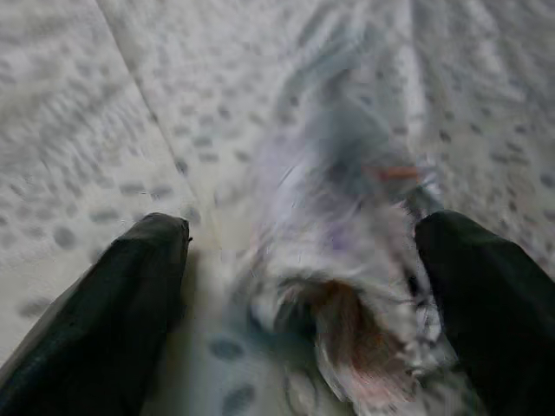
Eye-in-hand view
Tell me how far into the scene the crumpled whitish wrapper near x=347, y=261 sits, measured from the camera.
0.087 m.
Tell me how far into the scene pixel x=99, y=19 sits, measured from the camera.
0.226 m.
Tell me how far into the scene pixel x=160, y=231 sits, measured from the camera.
0.083 m.
